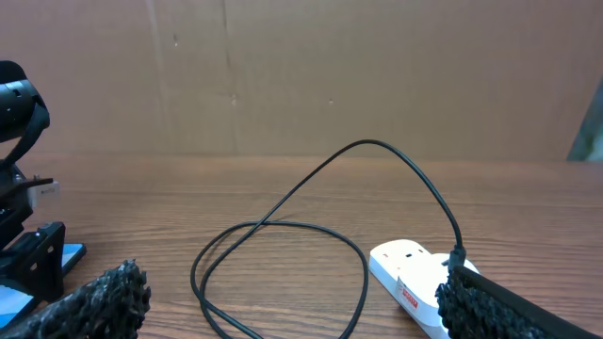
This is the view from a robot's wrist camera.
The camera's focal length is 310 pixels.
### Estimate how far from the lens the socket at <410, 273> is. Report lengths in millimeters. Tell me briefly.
The range from the camera to the socket at <410, 273> is 272mm.

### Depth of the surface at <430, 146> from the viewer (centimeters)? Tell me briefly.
Measured from the camera, the surface at <430, 146> is 61.3cm away.

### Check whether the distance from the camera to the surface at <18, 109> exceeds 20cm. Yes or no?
yes

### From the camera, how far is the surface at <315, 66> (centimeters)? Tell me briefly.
From the lens, the surface at <315, 66> is about 56.4cm away.

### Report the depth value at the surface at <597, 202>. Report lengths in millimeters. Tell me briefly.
Seen from the camera, the surface at <597, 202> lies at a depth of 464mm.

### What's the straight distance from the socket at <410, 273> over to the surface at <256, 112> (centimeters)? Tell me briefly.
The surface at <256, 112> lies at a distance from the socket at <410, 273> of about 43.6cm.

